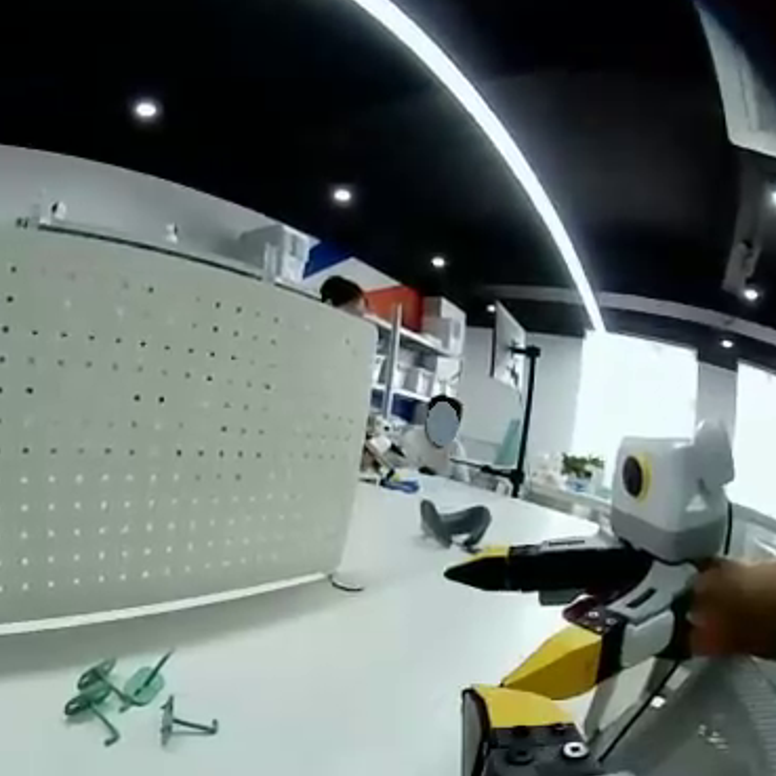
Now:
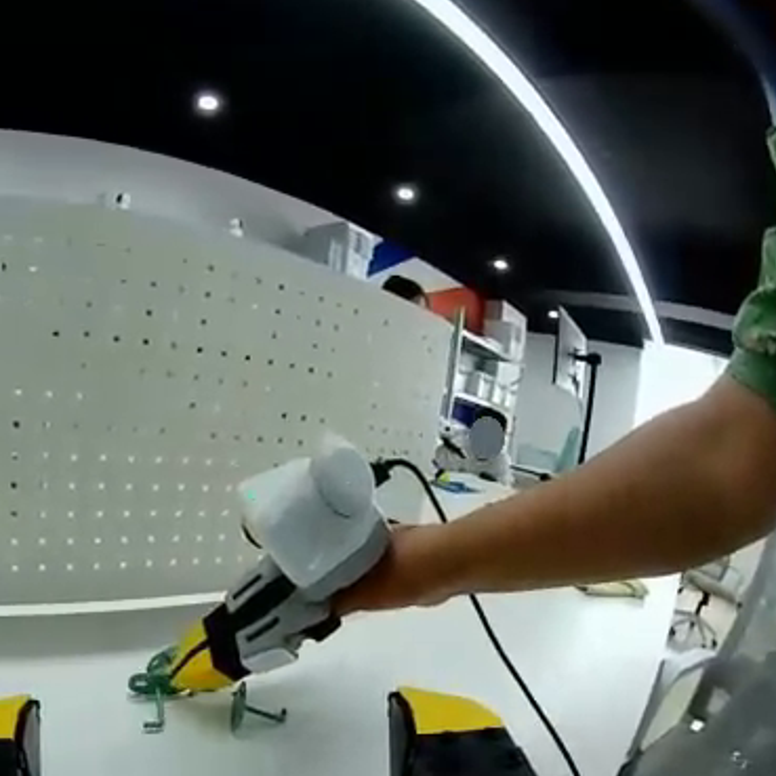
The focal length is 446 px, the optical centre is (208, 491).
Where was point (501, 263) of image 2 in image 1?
[439, 261]
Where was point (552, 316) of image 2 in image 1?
[489, 310]
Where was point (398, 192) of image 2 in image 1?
[335, 194]
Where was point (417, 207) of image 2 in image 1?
[354, 208]
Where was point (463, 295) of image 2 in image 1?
[401, 293]
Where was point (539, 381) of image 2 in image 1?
[478, 375]
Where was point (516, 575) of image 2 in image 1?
moved
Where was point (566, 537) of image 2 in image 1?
moved
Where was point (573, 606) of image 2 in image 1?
[517, 596]
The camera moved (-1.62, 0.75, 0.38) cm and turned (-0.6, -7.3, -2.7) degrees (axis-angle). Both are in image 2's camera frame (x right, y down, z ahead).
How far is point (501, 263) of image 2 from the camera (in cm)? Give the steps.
Match in image 1: (439, 261)
Lens distortion: too large to triangulate
Depth by eye ~ 330.0 cm
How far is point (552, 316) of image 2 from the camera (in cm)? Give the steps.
Match in image 1: (489, 310)
Lens distortion: too large to triangulate
Depth by eye ~ 397.2 cm
